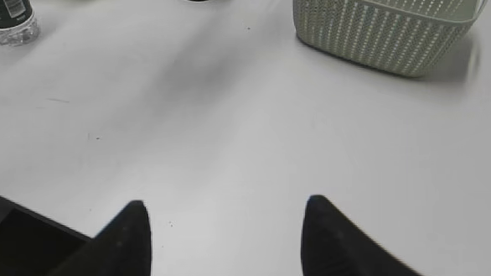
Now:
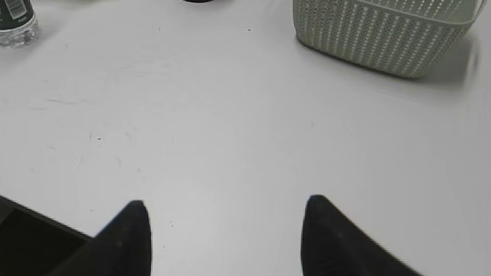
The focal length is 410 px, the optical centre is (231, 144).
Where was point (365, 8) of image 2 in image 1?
[366, 7]
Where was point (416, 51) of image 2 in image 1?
[417, 50]
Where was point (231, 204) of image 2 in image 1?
[230, 204]
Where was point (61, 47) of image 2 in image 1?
[60, 46]
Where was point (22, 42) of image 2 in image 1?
[20, 40]
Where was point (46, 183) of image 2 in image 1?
[44, 182]
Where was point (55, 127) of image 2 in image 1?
[54, 127]
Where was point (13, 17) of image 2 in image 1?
[12, 15]
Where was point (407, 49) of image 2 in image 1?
[408, 48]
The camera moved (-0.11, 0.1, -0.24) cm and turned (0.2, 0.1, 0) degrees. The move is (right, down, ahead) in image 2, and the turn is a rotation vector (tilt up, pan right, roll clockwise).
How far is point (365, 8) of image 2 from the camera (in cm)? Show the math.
In image 1: (366, 7)
Lens distortion: small
Without the rotation = (366, 7) rotated by (-0.2, -0.1, 0) degrees = (365, 9)
Parallax in y = 9 - 8 = 1 px, too small to triangulate
Estimated depth: about 43.1 cm
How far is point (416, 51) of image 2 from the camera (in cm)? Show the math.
In image 1: (417, 50)
Lens distortion: small
Without the rotation = (417, 50) rotated by (-0.2, -0.1, 0) degrees = (416, 52)
Parallax in y = 52 - 51 = 1 px, too small to triangulate
Estimated depth: about 44.6 cm
